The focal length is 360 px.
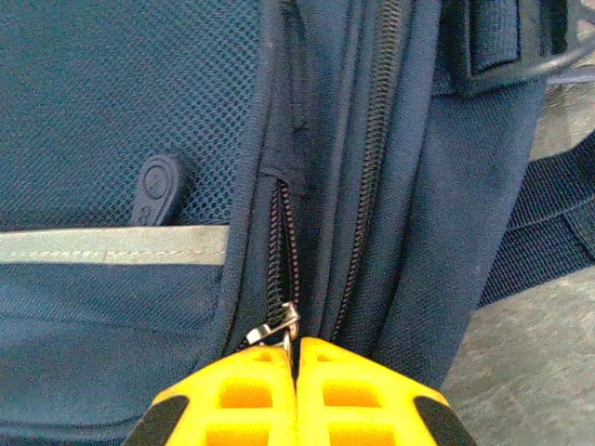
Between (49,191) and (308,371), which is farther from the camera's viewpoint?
(49,191)

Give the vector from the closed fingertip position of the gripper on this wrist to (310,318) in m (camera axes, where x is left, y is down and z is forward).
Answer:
(-0.002, -0.009, 0.002)

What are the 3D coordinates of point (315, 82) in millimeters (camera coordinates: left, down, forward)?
(-4, -36, 94)

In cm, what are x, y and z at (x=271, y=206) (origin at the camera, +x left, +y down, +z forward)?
(0.7, -0.3, 9.0)

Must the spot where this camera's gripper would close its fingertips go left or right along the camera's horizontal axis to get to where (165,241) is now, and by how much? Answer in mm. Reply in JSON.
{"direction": "left", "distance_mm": 34}

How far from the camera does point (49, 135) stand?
0.338 ft

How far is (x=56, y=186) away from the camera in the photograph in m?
0.100

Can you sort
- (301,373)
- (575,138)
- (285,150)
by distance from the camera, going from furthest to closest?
1. (575,138)
2. (285,150)
3. (301,373)

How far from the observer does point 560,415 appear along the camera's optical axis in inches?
4.49

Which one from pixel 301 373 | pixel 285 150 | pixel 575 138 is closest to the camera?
pixel 301 373

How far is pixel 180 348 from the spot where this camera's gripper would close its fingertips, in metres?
0.032

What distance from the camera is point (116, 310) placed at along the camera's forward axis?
0.097m

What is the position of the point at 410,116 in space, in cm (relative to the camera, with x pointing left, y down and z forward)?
(-2.9, -2.7, 9.5)

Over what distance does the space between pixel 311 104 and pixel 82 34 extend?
0.226ft

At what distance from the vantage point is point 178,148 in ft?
0.304

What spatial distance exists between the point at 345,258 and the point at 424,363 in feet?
0.116

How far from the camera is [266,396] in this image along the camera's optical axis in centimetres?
7.0

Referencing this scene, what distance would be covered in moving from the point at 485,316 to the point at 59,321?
13.8 cm

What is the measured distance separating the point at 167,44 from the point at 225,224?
51 mm

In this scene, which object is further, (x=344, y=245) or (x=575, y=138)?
(x=575, y=138)

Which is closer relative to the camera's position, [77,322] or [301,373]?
[301,373]

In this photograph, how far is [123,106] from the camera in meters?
0.098

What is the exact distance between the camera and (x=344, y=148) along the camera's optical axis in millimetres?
94

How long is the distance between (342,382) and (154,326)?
0.175 feet

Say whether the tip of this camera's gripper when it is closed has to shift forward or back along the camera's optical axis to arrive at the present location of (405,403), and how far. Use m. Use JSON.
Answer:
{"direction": "back", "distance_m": 0.032}

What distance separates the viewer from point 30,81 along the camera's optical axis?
0.347 feet

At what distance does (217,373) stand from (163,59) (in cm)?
7.9
